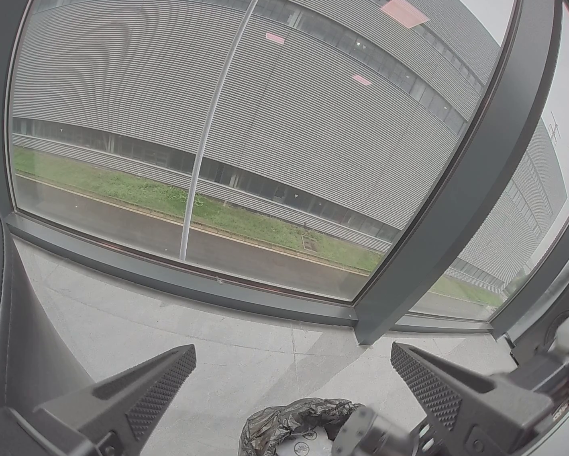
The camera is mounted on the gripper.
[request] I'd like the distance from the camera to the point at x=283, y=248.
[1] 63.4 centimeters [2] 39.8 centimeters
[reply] 1
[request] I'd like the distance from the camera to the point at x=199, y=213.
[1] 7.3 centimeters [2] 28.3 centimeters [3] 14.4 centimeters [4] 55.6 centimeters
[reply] 4
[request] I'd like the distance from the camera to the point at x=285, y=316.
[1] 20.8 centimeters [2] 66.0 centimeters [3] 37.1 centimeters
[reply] 2
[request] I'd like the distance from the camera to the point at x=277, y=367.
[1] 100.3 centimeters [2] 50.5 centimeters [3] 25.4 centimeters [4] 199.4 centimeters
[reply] 2
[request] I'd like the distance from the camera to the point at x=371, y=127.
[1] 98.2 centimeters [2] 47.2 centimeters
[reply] 2
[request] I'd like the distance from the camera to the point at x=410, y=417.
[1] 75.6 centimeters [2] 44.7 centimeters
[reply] 2
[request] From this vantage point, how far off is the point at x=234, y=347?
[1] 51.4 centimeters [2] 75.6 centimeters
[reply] 1
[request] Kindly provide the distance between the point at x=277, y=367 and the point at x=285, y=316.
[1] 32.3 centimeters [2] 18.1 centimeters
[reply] 2
